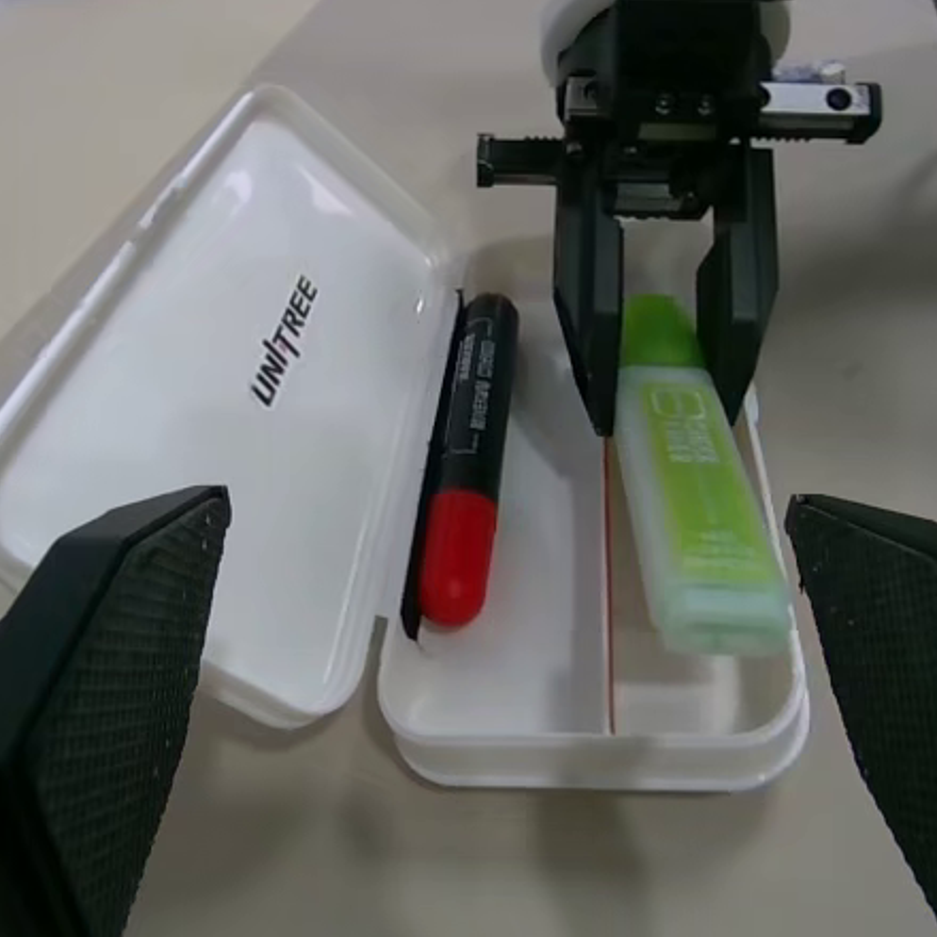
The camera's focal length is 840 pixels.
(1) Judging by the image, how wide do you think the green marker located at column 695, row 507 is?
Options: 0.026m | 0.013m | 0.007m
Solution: 0.026m
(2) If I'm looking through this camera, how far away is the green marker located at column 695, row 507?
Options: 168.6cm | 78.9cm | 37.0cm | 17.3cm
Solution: 17.3cm
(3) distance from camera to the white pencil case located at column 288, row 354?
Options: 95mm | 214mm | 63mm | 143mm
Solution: 214mm
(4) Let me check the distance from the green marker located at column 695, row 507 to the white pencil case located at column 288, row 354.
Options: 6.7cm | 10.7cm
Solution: 10.7cm
